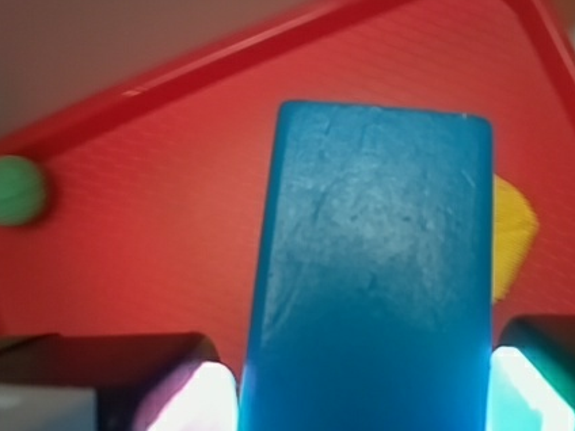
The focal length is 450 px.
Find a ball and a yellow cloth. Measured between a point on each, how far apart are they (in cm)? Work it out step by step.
Ball: pixel (7, 186), depth ≈ 25.2 cm
Yellow cloth: pixel (517, 224), depth ≈ 27.7 cm
Gap across the image ≈ 30.7 cm
Depth gap = 27.7 - 25.2 = 2.5 cm
Straight-line distance = √(gap across the image² + depth gap²) = √(30.7² + 2.5²) = 30.8 cm
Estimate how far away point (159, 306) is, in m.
0.273
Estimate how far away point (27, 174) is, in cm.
25.8
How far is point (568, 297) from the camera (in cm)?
28.8
